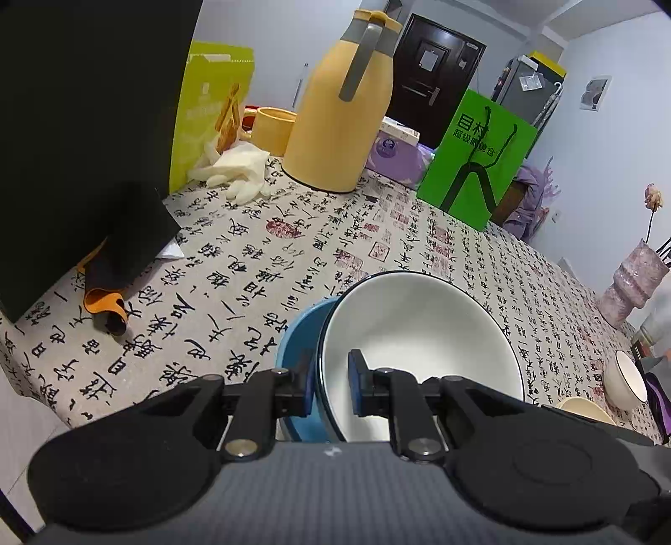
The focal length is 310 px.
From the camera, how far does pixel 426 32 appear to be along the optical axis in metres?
3.520

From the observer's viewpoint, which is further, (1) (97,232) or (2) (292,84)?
(2) (292,84)

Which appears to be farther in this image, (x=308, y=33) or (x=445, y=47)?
(x=445, y=47)

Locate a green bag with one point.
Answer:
[478, 155]

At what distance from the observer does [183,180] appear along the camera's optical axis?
38.8 centimetres

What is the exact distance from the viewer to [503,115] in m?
0.516

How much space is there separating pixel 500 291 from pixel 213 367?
462mm

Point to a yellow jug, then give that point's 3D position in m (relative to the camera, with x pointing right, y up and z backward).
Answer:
(335, 109), at (0.002, 0.260, -0.432)

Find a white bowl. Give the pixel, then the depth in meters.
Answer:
(419, 331), 0.181 meters

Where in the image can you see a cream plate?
[583,409]

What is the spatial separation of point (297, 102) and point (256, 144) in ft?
8.138

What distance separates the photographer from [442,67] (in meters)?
3.780

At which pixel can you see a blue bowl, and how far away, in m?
[295,336], 0.188 m

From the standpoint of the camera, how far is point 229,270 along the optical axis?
1.014 feet

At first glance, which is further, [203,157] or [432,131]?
[432,131]

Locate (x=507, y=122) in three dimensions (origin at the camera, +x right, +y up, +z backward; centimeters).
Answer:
(36.2, 32.7, -52.2)

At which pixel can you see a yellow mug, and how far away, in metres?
[270, 130], 0.548 metres

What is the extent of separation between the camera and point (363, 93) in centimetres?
41.5

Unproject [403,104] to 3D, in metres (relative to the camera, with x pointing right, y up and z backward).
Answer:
(1.086, 2.729, -4.279)

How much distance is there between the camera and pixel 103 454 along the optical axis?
46 millimetres

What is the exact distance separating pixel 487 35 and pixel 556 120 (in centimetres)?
239.3

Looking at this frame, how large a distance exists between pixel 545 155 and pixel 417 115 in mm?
2615

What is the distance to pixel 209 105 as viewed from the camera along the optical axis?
359mm
